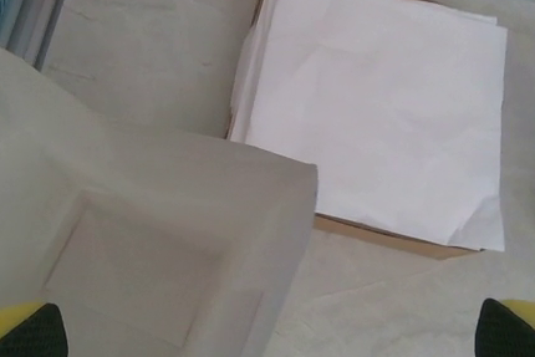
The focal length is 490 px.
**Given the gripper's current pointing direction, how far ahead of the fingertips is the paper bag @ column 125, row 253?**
22.5 cm or so.

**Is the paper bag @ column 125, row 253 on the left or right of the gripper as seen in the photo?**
Looks like left.

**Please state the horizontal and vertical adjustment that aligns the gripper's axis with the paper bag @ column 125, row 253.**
It's 10.7 cm to the left and 16.3 cm down in the gripper's frame.

